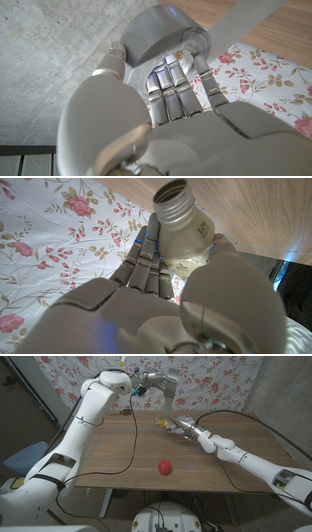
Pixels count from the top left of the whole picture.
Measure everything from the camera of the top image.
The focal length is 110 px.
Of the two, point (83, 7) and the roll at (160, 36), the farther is point (83, 7).
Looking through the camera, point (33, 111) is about 0.84 metres away.
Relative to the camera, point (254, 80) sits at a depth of 0.41 metres.
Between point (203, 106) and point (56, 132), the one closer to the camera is point (203, 106).
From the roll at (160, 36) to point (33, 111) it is 1.22 metres.
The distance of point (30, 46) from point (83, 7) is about 0.37 metres.
